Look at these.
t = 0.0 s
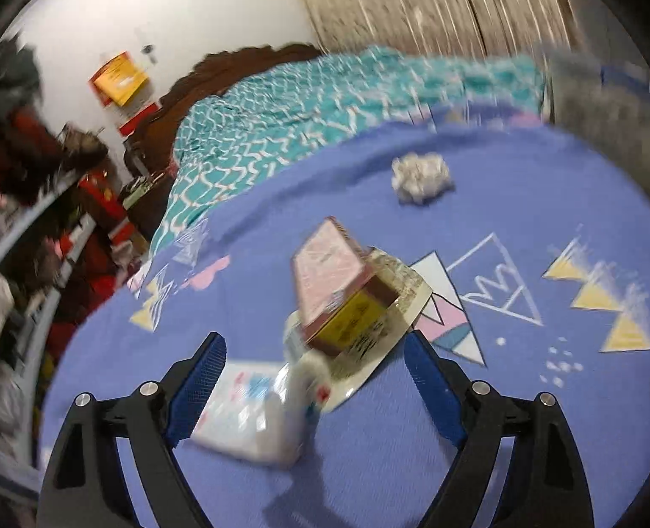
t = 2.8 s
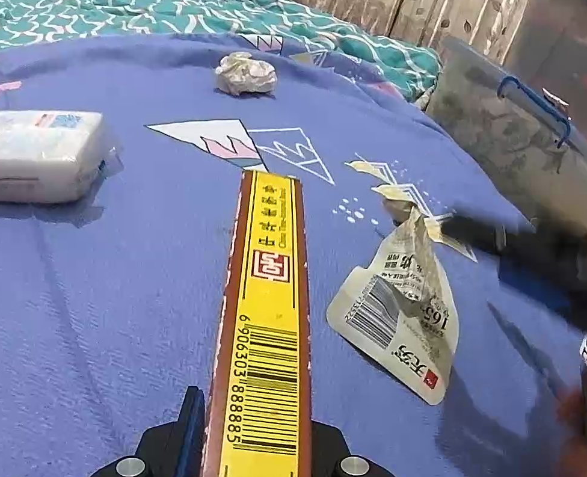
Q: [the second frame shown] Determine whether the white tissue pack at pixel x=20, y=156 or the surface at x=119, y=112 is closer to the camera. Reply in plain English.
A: In the depth comparison of the white tissue pack at pixel x=20, y=156 and the surface at x=119, y=112, the closer one is the white tissue pack at pixel x=20, y=156.
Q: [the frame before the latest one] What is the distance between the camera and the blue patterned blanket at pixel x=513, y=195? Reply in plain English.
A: Measured from the camera, the blue patterned blanket at pixel x=513, y=195 is 23 centimetres away.
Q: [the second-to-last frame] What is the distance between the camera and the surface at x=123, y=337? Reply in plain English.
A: In camera coordinates, the surface at x=123, y=337 has a depth of 29 centimetres.
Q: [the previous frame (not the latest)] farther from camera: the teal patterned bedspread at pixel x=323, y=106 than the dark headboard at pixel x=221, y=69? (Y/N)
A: N
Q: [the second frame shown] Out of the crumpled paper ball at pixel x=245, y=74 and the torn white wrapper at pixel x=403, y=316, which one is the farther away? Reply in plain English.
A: Between the crumpled paper ball at pixel x=245, y=74 and the torn white wrapper at pixel x=403, y=316, the object deeper in the scene is the crumpled paper ball.
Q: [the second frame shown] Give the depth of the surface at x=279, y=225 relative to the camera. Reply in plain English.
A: The estimated depth of the surface at x=279, y=225 from the camera is 12 centimetres.
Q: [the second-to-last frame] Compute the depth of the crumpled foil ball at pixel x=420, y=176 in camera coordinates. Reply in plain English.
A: The camera sees the crumpled foil ball at pixel x=420, y=176 at a depth of 26 centimetres.
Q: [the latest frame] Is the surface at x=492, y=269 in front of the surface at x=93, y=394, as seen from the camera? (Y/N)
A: N
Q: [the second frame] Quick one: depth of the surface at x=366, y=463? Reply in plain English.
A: In camera coordinates, the surface at x=366, y=463 has a depth of 7 centimetres.
